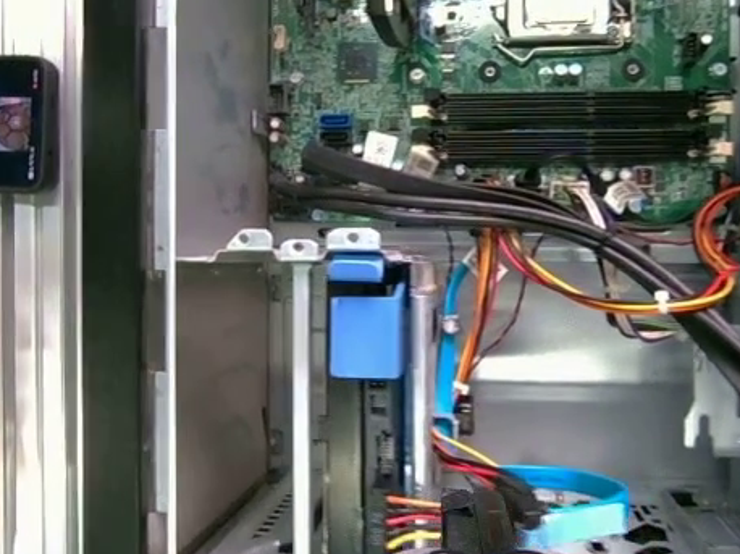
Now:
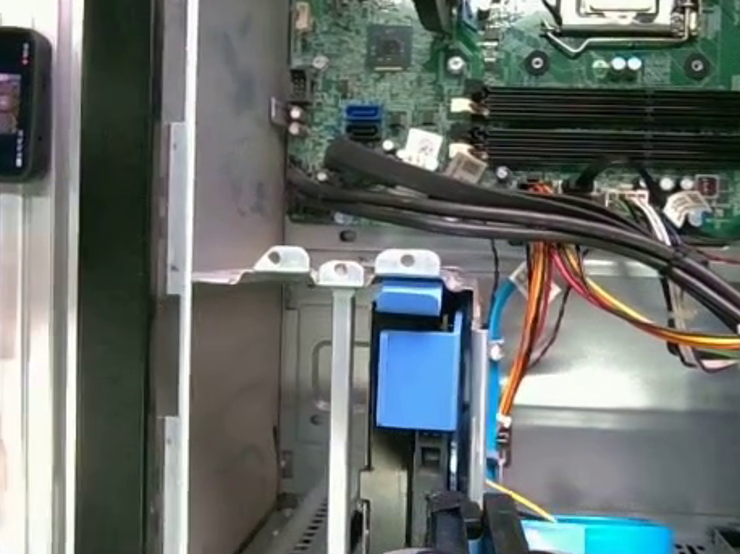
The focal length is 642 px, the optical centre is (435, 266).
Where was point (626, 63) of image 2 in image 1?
[568, 69]
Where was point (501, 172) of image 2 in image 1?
[459, 169]
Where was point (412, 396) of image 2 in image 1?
[359, 352]
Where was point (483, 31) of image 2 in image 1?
[441, 45]
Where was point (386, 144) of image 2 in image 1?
[356, 148]
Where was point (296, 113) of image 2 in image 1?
[275, 123]
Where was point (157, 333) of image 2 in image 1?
[147, 302]
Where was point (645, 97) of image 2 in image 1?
[586, 99]
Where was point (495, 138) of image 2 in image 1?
[453, 139]
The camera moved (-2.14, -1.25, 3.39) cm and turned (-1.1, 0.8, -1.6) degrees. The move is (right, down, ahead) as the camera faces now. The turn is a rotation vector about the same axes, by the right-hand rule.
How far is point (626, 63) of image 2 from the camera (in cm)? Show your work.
In image 1: (568, 69)
Lens distortion: small
Corrected for the turn = (568, 69) rotated by (1.1, -0.8, 1.6) degrees = (565, 60)
Shift in x = 565 - 626 = -61 px
Pixels from centre = 565 - 435 = 130 px
Depth = (focal length * move right - pixels from centre * move ahead) / shift = (642 * (-2.14) - 130 * 3.39) / (-61) = (-1373.88 - 440.7) / (-61) = -1814.58 / (-61) = 29.7 cm
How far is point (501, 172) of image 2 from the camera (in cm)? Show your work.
In image 1: (459, 169)
Lens distortion: small
Corrected for the turn = (459, 169) rotated by (1.1, -0.8, 1.6) degrees = (453, 157)
Shift in x = 453 - 501 = -48 px
Pixels from centre = 453 - 435 = 18 px
Depth = (focal length * move right - pixels from centre * move ahead) / shift = (642 * (-2.14) - 18 * 3.39) / (-48) = (-1373.88 - 61.02) / (-48) = -1434.9 / (-48) = 29.9 cm
